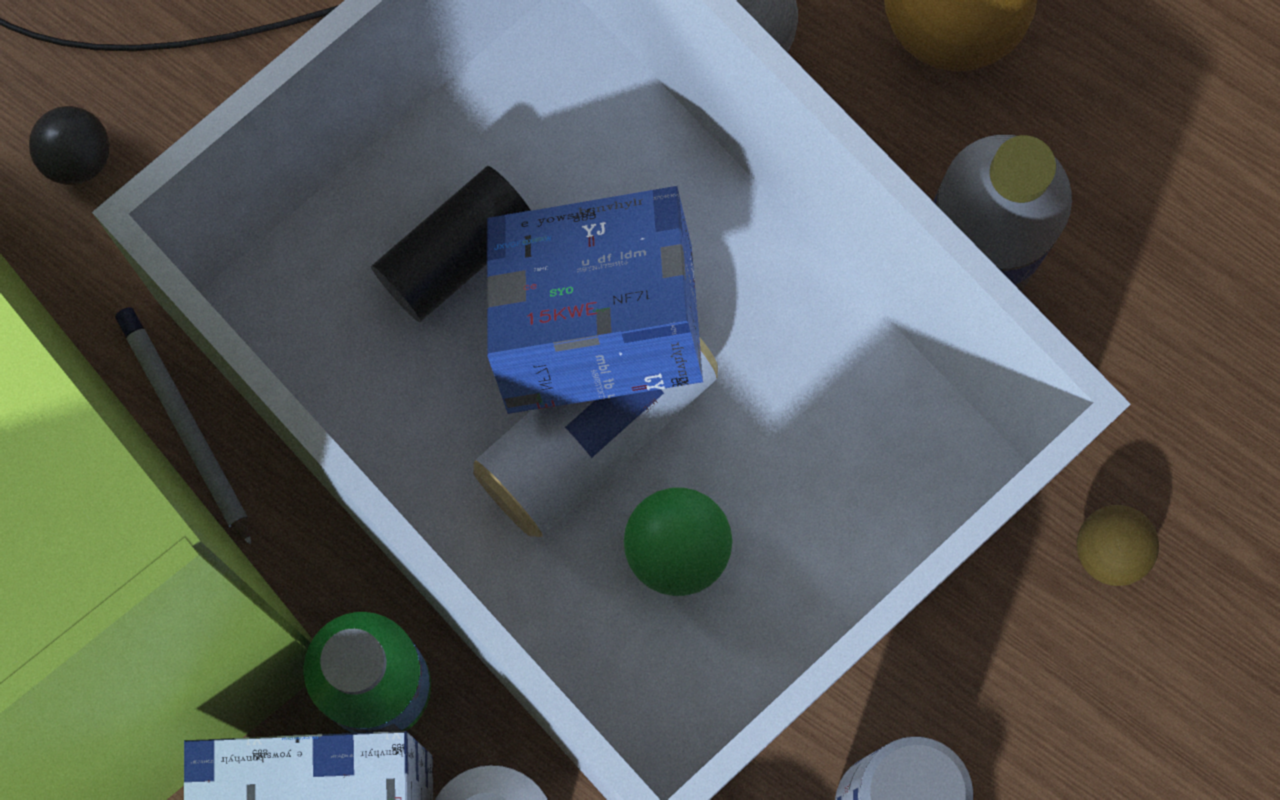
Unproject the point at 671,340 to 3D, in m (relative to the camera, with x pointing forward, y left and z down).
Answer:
(1.184, -0.016, -0.030)

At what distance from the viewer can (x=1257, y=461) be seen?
128.8 centimetres

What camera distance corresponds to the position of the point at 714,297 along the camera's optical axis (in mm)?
1299

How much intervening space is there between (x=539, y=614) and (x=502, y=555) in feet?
0.122

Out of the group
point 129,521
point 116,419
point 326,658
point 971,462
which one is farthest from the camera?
point 971,462

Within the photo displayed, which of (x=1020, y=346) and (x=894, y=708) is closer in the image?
(x=1020, y=346)

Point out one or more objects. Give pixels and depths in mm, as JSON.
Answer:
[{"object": "bottle", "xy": [1008, 201], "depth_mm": 1158}, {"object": "pen", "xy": [183, 421], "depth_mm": 1272}]

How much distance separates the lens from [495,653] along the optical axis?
1.090 m

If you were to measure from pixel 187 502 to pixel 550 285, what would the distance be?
0.804 feet

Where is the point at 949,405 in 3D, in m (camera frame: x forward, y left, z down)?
(1.288, -0.168, 0.003)

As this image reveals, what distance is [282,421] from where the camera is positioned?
1.111 m

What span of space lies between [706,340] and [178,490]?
1.129ft

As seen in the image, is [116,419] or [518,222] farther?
[518,222]

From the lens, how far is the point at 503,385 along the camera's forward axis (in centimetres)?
120.2

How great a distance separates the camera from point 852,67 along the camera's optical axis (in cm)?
133.1

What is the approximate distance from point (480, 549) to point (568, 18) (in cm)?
30.4

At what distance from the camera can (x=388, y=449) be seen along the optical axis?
1.278m

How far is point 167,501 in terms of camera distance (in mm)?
859
